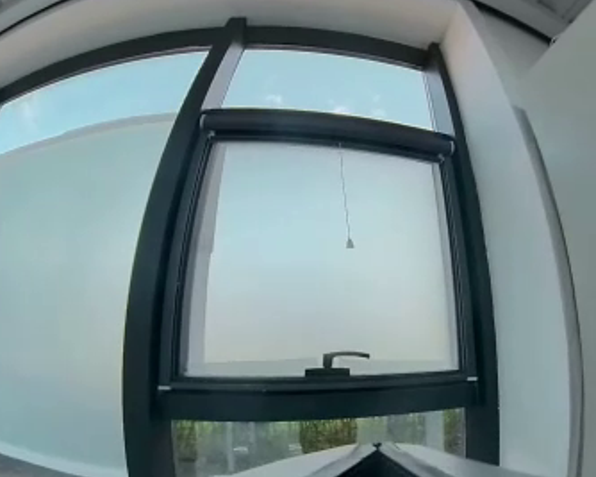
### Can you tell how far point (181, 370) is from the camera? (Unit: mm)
647 millimeters

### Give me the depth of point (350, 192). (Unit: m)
0.904 meters

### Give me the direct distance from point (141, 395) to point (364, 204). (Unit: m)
0.823 meters

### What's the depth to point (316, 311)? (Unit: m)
0.739 meters

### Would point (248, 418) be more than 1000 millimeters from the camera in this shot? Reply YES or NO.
NO

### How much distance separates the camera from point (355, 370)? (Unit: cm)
65.7 centimeters

